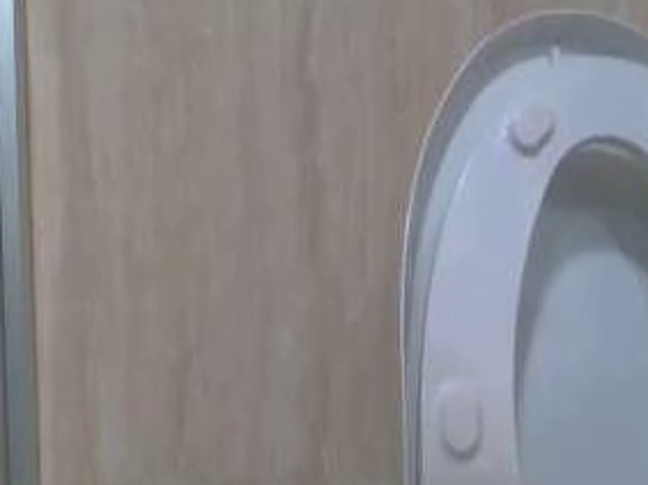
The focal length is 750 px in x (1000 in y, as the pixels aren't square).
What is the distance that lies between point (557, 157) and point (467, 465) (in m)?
0.232

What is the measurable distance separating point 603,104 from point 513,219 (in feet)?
0.423

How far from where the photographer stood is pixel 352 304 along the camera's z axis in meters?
0.980

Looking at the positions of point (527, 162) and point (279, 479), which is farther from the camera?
point (279, 479)

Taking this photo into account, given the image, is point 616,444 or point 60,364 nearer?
point 616,444

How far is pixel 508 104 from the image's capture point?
2.365 ft

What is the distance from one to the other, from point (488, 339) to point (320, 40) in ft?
1.447

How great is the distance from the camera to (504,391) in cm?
64.0

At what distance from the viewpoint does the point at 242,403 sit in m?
0.957

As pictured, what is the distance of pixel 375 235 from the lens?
986 millimetres

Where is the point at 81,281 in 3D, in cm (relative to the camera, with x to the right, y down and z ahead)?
(-31.4, 3.8, 94.0)

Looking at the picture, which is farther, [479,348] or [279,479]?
[279,479]

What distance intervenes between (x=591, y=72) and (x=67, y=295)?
0.641 m

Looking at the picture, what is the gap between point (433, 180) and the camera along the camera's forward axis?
0.690 m

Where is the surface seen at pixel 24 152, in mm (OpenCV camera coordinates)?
(-377, -84, 914)

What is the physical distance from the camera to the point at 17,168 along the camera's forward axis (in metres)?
0.904

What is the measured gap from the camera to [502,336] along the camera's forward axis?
2.140 ft

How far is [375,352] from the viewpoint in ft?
3.225

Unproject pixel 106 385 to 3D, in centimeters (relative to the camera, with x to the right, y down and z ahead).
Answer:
(-28.3, 13.8, 94.0)

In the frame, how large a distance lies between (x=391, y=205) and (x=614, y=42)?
12.69 inches

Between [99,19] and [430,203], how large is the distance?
19.73 inches
